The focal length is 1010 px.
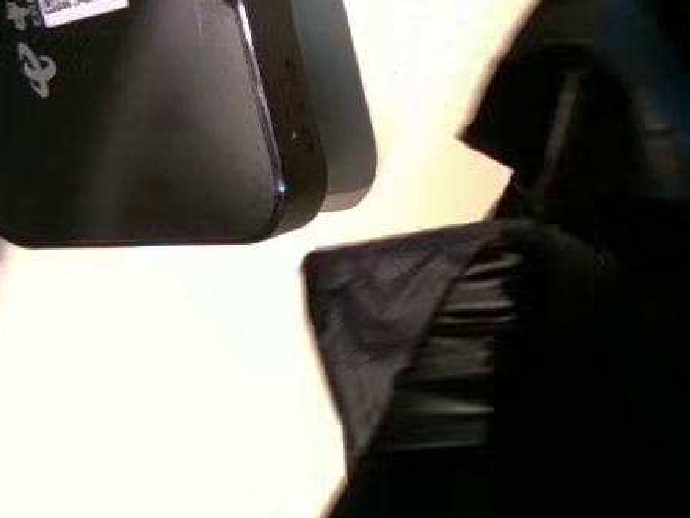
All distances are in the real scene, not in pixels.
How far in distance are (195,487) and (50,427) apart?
4.9 centimetres

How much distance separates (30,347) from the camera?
11.73 inches

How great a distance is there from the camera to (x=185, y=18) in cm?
20.4

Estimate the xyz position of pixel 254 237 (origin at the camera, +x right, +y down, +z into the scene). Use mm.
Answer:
(-17, -4, 216)

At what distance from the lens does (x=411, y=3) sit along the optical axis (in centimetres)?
20.4

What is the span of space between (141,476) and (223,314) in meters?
0.068

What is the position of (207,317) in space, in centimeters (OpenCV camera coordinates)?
(-3.1, 1.5, 25.7)

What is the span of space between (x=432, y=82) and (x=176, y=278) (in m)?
0.085

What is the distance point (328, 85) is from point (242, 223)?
33mm

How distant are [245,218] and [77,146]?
0.136 feet

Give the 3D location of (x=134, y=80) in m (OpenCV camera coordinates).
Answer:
(-0.039, -0.034, 0.216)

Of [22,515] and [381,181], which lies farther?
[22,515]

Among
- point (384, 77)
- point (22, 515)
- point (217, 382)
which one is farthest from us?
point (22, 515)

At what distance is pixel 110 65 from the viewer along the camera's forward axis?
0.716 feet

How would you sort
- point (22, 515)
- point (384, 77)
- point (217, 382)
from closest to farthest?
1. point (384, 77)
2. point (217, 382)
3. point (22, 515)

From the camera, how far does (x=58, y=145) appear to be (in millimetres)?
235

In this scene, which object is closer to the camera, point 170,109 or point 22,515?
point 170,109

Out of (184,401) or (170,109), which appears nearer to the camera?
(170,109)

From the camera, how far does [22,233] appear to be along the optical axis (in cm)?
25.5

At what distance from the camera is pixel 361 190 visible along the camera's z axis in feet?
0.728

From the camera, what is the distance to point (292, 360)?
24.7cm

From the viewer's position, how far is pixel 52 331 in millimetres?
290

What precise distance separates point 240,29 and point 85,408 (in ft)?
0.451
